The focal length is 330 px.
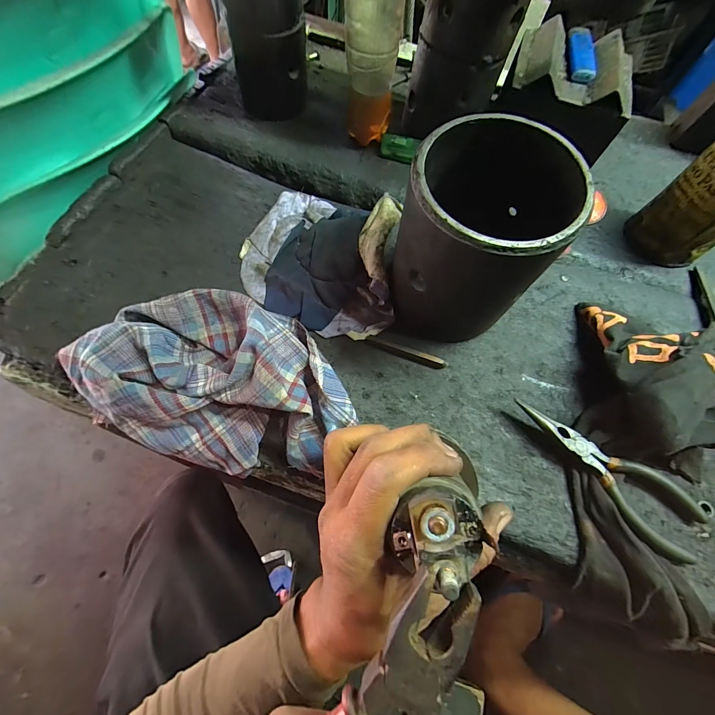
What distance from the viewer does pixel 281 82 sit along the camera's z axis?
360 mm

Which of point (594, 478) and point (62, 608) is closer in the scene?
point (594, 478)

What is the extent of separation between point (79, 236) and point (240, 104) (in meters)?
0.246

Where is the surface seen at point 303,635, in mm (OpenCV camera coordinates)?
(-34, 176, 211)

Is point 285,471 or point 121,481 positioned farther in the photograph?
point 121,481

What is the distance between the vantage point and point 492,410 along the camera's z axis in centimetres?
28.2

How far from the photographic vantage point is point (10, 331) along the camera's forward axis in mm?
267

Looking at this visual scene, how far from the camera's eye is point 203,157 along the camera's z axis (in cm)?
36.9

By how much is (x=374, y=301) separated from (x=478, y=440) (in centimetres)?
14.8

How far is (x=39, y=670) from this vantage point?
2.632ft

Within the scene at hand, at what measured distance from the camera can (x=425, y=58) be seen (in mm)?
329

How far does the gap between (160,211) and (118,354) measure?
17.1 centimetres

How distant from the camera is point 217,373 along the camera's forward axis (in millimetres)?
242

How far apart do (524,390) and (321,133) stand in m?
0.367

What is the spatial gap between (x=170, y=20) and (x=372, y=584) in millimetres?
636

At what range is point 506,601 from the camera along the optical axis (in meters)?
0.511

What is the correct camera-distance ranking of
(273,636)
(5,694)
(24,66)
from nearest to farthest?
(273,636), (24,66), (5,694)

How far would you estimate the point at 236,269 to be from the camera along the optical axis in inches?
12.71

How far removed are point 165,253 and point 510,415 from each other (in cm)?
35.0

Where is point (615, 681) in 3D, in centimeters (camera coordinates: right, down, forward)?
(68.9, 86.6, 89.0)

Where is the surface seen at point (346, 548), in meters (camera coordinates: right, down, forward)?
(-0.006, 0.097, 0.170)

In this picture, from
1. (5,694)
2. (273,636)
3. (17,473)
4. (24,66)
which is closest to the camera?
(273,636)
